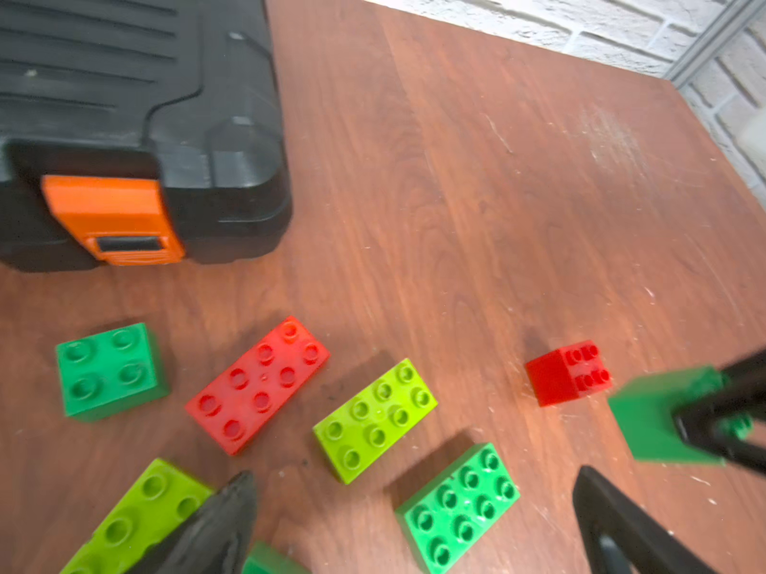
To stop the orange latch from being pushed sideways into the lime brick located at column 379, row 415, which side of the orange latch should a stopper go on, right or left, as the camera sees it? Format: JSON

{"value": "right"}

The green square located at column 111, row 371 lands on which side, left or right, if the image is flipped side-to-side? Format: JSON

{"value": "right"}

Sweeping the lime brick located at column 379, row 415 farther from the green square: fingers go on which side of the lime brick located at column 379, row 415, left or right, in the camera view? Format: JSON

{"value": "left"}

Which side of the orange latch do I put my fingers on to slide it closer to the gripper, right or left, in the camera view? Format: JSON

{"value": "left"}

